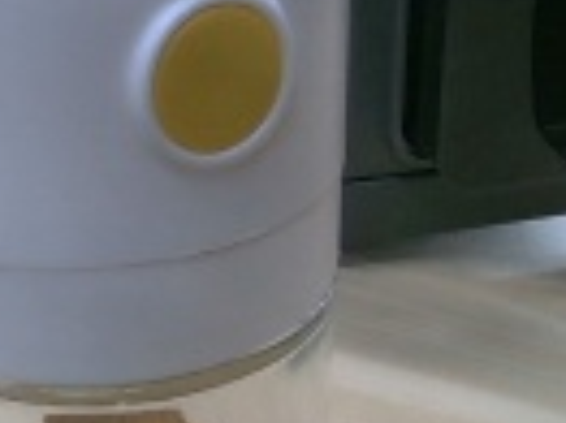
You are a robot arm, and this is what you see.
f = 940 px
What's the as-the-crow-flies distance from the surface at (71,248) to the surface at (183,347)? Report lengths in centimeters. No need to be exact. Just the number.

2

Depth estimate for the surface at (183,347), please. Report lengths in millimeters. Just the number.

101

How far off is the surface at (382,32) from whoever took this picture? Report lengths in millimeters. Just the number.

259

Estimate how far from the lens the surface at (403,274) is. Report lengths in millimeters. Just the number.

299

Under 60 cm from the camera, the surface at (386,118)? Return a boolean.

True

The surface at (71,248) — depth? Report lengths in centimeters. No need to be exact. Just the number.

9

